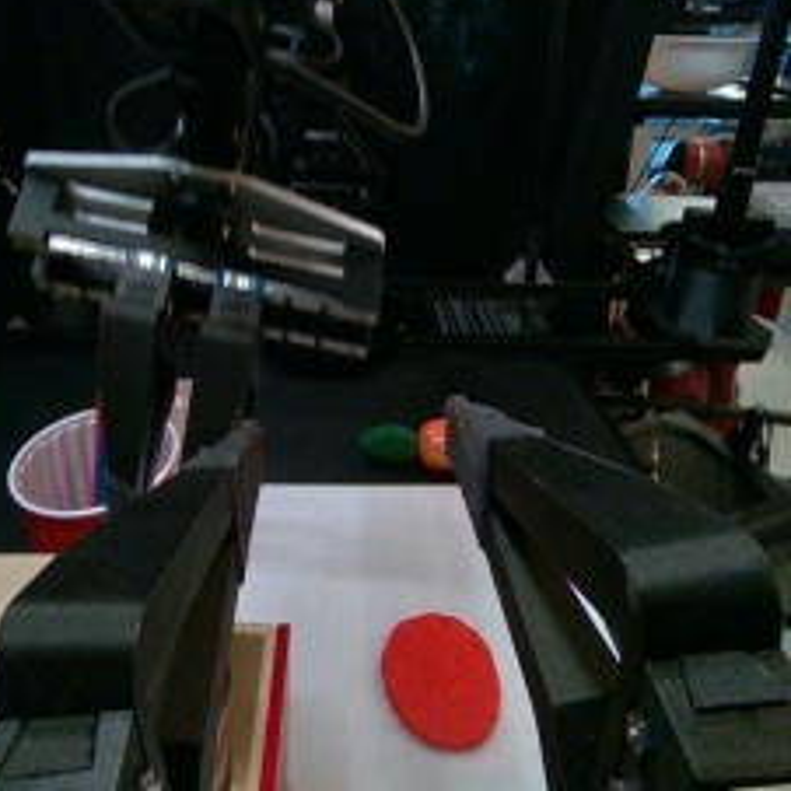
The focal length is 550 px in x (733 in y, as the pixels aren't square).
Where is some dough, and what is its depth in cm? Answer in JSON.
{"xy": [439, 673], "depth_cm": 38.3}
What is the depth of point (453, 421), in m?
0.142
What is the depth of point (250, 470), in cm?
13.5
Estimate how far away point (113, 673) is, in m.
0.069
